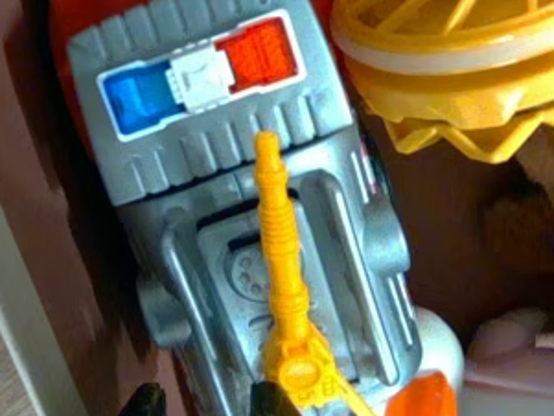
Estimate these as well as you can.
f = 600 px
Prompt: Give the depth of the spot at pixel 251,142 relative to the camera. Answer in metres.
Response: I'd estimate 0.091 metres.

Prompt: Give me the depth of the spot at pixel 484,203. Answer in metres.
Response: Maybe 0.172 metres.

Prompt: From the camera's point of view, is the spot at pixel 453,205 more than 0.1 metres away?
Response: Yes

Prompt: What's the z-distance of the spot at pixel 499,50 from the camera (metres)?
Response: Depth: 0.092 metres.

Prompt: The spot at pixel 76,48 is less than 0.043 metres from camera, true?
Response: No

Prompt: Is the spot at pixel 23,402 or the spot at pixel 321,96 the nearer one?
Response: Going with the spot at pixel 321,96.

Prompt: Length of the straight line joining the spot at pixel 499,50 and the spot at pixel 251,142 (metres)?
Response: The distance is about 0.039 metres.

